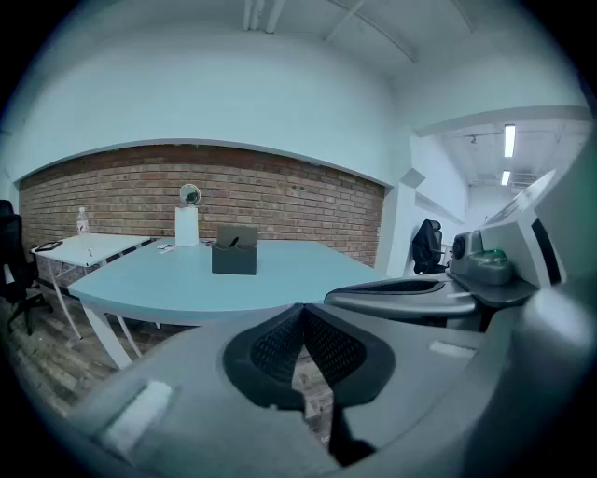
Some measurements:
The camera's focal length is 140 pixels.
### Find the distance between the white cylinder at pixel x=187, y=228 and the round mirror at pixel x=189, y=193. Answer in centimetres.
~23 cm

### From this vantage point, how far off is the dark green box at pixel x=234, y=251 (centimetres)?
~44 cm

